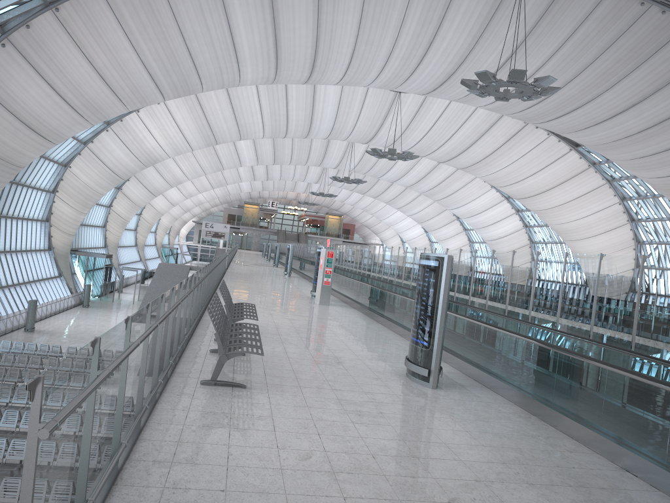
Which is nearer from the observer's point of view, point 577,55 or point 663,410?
point 663,410

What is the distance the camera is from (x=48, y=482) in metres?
2.75

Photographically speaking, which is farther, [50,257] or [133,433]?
[50,257]

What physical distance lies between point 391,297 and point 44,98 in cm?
2081

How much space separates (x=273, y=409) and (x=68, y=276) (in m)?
46.6

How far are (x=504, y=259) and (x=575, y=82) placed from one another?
22.3m

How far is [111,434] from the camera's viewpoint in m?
4.23

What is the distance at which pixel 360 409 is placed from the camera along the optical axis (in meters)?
6.57

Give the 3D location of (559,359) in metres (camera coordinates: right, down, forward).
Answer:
(2.72, 1.32, 7.05)

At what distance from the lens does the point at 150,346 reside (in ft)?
18.8

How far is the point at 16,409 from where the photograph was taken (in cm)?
1888

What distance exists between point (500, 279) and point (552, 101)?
2377 centimetres

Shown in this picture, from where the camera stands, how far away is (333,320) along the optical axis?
14794 millimetres

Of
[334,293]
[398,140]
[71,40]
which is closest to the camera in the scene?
[334,293]

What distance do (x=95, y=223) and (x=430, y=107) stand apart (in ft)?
117

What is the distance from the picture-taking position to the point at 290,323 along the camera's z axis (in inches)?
518

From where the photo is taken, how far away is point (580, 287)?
30.8ft

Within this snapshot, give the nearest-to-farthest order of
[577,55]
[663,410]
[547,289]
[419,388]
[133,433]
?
[133,433] → [663,410] → [419,388] → [547,289] → [577,55]

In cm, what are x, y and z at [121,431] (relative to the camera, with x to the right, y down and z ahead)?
(-159, 134, 432)

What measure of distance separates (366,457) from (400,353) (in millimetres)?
5928

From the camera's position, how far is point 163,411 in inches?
221

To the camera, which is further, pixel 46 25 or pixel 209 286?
pixel 46 25

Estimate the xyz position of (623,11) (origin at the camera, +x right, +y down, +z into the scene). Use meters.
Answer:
(12.98, -10.80, 26.13)
